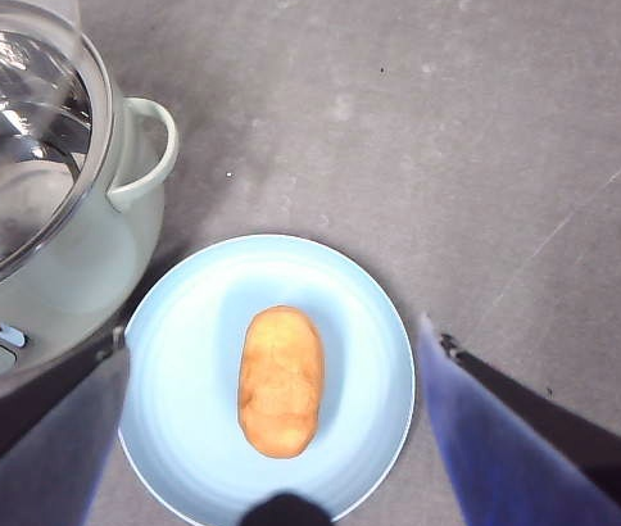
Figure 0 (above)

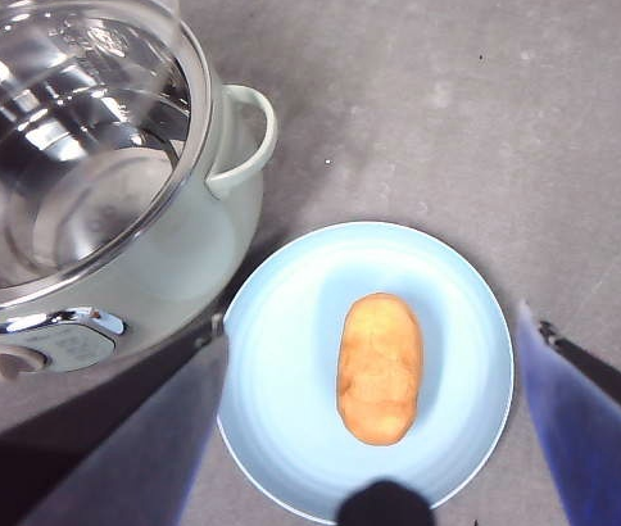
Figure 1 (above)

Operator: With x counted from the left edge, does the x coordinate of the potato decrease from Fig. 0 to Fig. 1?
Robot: no
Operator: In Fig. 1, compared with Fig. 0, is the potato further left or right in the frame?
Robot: right
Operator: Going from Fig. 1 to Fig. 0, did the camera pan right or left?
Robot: right
